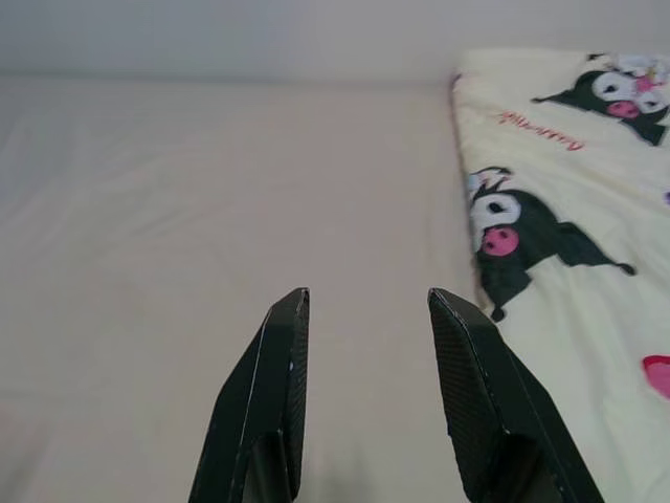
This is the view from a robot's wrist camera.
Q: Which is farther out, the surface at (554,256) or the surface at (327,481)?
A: the surface at (554,256)
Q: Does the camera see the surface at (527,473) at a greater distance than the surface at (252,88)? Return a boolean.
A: false
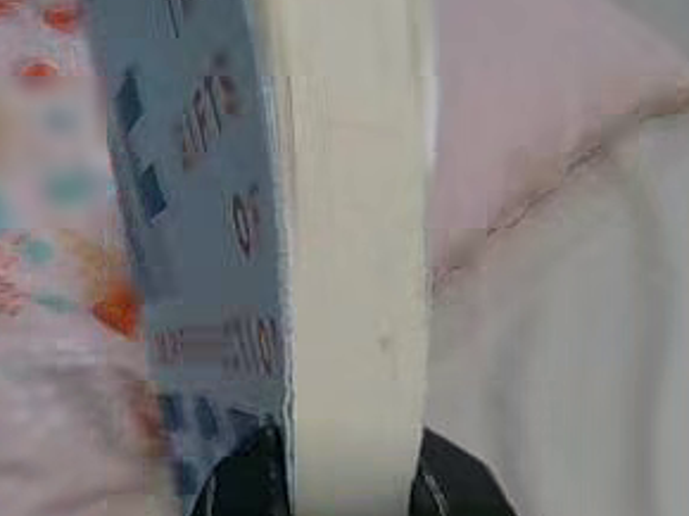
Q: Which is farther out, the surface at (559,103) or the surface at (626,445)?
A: the surface at (559,103)
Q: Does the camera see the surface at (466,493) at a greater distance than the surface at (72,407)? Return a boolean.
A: false
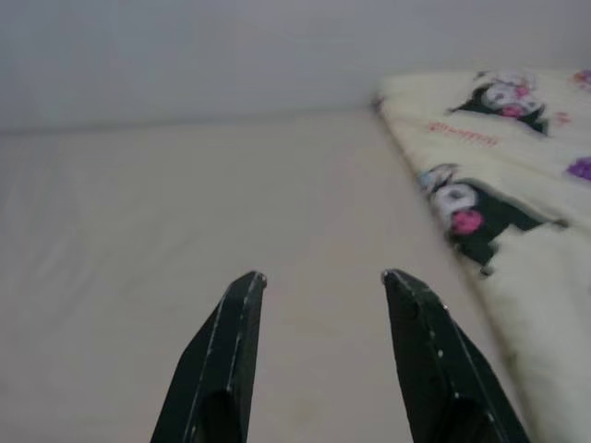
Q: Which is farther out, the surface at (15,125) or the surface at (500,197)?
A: the surface at (15,125)
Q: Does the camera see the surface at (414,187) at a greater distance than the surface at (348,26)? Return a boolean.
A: false
